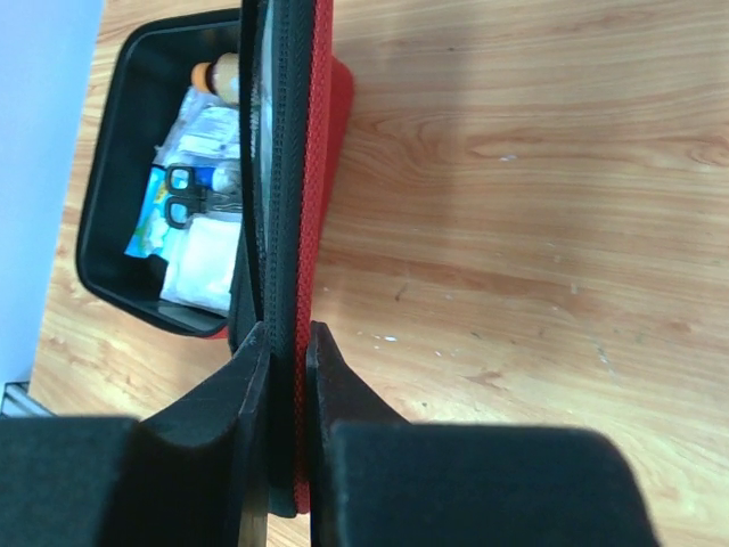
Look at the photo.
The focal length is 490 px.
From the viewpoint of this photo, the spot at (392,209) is 0.38 metres away.
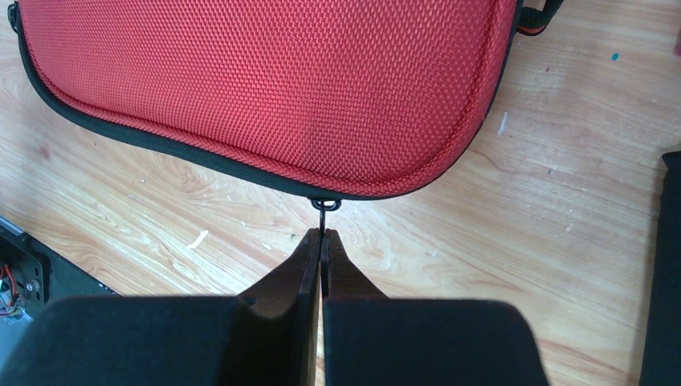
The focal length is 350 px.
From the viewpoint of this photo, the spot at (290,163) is 0.12 metres away.
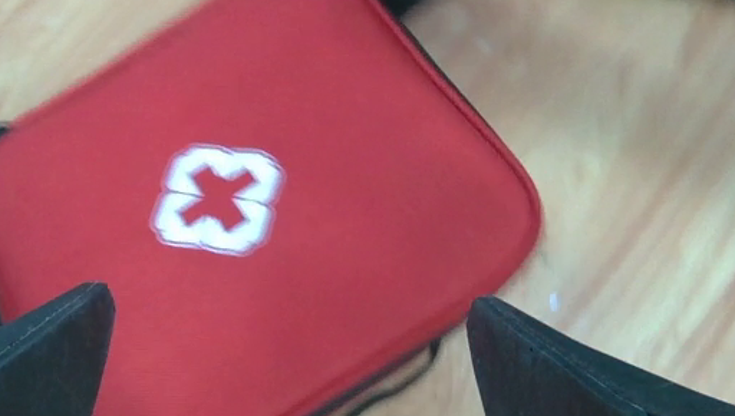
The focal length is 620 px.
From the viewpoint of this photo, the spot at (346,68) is 0.32 metres away.
